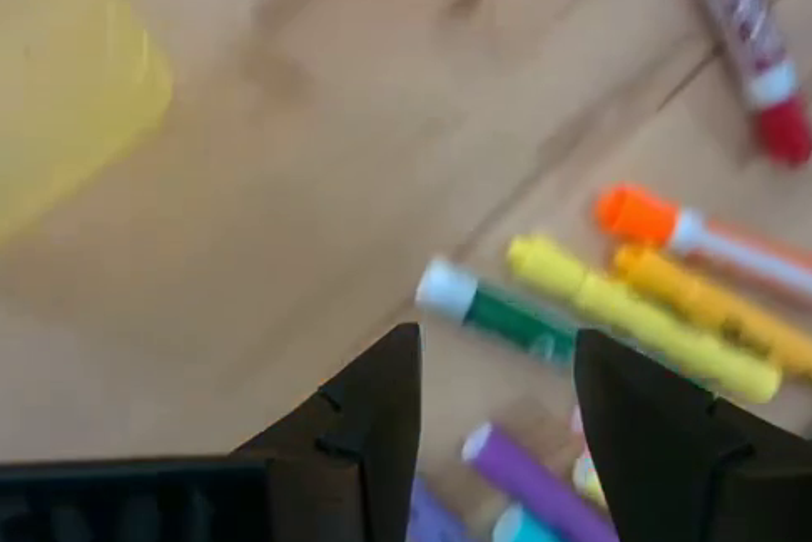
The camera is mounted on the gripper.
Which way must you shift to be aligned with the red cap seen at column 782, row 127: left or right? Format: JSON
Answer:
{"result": "right"}
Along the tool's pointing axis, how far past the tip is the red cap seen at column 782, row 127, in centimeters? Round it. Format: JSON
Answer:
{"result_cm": 13}
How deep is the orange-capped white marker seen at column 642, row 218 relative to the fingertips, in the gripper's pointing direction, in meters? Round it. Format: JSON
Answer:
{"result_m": 0.11}
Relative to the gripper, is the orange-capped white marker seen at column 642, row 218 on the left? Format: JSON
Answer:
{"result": false}
